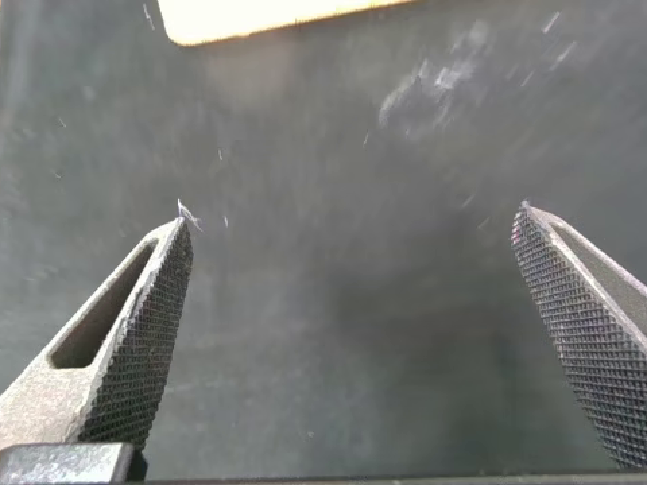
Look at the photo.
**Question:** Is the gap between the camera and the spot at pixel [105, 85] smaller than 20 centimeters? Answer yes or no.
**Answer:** No.

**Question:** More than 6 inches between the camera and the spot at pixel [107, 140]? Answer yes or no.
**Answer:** Yes.

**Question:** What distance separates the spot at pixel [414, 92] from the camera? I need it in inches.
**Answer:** 14.2 inches.

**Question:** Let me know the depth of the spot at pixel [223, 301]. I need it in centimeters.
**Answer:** 29.3 centimeters.

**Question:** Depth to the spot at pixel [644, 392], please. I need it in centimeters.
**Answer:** 7.7 centimeters.

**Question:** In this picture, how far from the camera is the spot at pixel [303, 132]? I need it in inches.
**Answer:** 13.8 inches.

